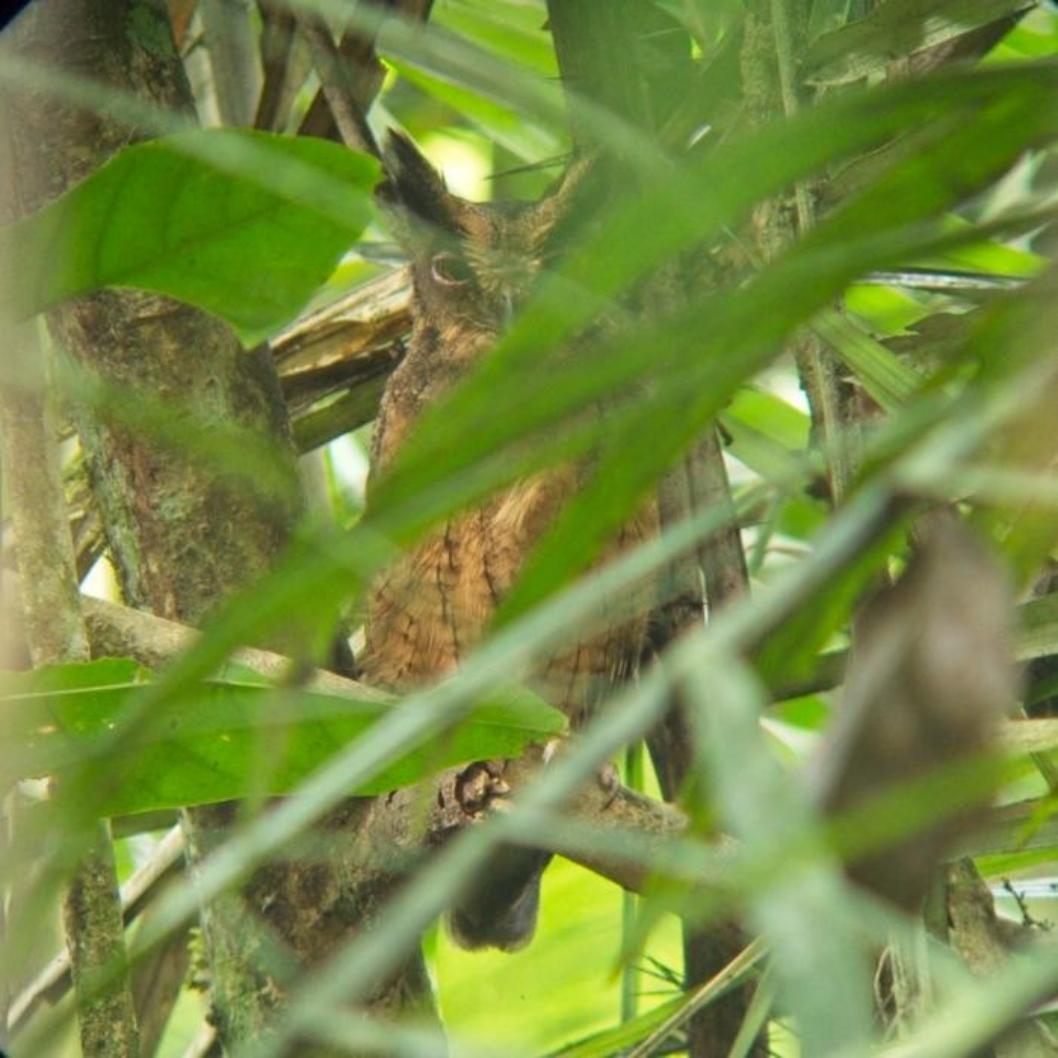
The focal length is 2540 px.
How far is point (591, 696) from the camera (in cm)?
74.5
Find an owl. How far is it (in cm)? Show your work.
Location: (507, 522)
Endpoints: (410, 141), (507, 945)
Apparent size = √((507 - 410)² + (945 - 141)²) = 810 px
Actual size ≈ 23.5 cm
Distance = focal length · actual size / apparent size = 2540 · 23.5 / 810 = 73.7 cm
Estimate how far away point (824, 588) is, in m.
0.339
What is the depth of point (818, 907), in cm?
32.5
